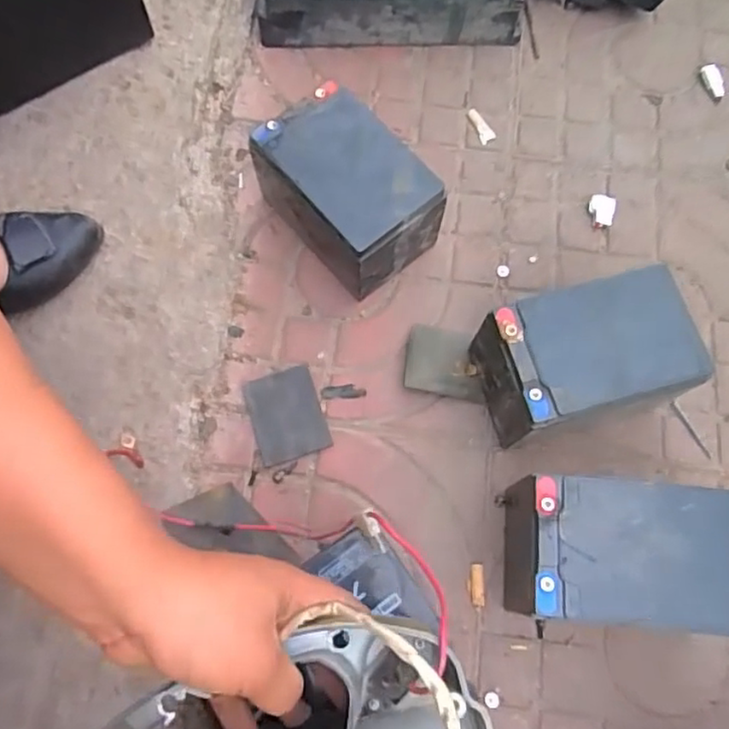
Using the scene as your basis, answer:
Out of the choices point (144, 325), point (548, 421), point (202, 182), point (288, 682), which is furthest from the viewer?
point (202, 182)

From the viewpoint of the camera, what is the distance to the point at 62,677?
466mm

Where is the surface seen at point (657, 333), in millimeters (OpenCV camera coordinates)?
(219, -23, 478)

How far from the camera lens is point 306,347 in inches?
23.15

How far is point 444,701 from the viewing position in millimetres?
249

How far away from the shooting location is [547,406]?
47.2 cm

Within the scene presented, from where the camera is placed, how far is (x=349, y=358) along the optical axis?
0.59 meters

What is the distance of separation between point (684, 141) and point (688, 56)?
0.11m

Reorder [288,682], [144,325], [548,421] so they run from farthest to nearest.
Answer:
[144,325] > [548,421] > [288,682]

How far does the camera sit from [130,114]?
0.61 meters

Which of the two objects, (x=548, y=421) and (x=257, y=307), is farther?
(x=257, y=307)

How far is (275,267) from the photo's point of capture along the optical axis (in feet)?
2.02

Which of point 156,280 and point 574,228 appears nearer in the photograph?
point 156,280

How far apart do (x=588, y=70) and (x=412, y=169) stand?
0.31m

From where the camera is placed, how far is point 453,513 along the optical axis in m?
0.54

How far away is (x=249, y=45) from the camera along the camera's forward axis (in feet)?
2.23

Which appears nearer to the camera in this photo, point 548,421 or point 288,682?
point 288,682

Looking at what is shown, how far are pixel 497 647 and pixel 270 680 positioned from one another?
10.62 inches

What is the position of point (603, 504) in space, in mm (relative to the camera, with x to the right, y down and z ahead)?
(164, 96, 444)

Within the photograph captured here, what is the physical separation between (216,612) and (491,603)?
0.966ft

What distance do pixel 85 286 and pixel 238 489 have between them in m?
0.22

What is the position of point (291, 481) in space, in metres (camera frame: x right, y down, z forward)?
(-0.062, 0.099, 0.550)

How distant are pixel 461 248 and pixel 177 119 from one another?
299 millimetres
